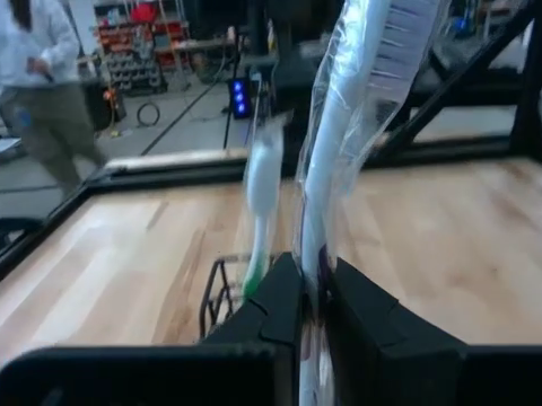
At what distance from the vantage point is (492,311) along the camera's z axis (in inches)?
12.69

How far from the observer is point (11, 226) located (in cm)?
51.1

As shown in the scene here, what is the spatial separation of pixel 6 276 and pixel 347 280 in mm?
513

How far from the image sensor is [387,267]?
39.4 cm

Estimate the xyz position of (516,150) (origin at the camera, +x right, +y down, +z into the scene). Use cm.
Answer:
(40.3, -8.6, 58.8)

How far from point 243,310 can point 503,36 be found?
60.2cm

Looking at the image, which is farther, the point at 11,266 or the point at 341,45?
the point at 11,266

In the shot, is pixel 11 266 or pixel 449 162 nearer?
pixel 11 266

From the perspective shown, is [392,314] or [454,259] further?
[454,259]

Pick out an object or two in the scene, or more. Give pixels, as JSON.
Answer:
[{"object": "wrapped toothbrush", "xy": [348, 113]}, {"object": "person", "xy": [20, 68]}]

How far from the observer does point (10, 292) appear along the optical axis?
1.402 feet

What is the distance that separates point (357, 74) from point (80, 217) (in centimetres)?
59.6

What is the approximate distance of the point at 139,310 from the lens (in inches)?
15.00

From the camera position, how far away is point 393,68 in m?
0.089

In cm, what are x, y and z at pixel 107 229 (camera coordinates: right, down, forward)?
(-24.0, 3.9, 54.0)

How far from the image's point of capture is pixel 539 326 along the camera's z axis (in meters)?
0.302

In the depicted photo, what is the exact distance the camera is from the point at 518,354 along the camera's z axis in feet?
0.113

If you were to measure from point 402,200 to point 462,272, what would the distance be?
16.7cm
